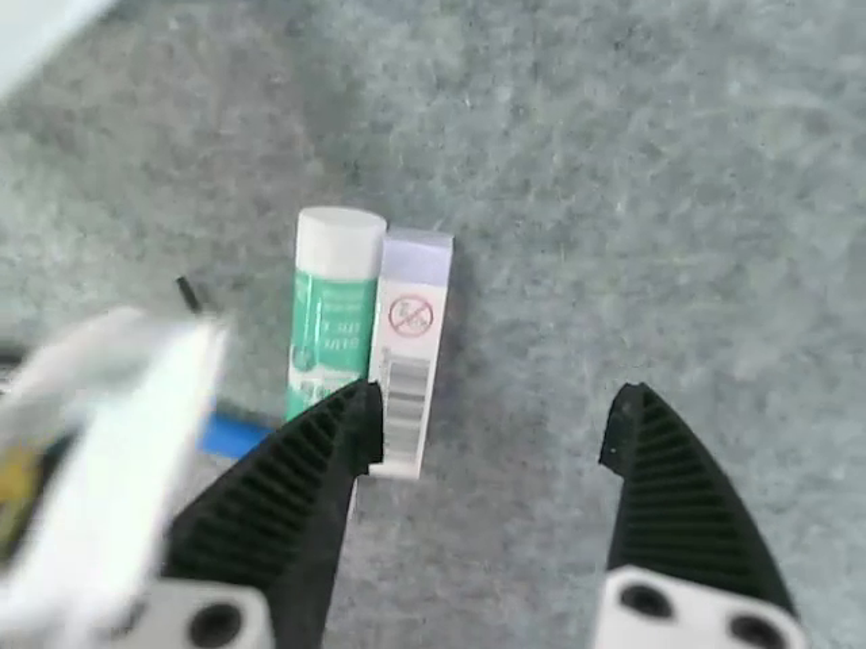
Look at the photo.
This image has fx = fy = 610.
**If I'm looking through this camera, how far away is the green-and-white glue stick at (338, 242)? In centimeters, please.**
13 cm.

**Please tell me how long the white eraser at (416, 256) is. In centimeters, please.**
6 cm.

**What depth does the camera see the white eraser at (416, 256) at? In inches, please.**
5 in.

